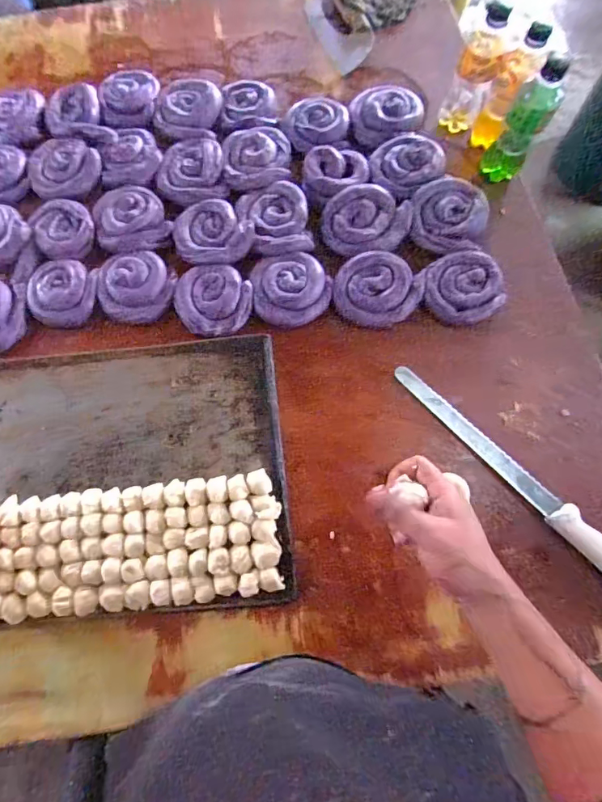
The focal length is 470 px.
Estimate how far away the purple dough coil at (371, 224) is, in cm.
69.9
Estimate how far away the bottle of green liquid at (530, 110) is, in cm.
67.5
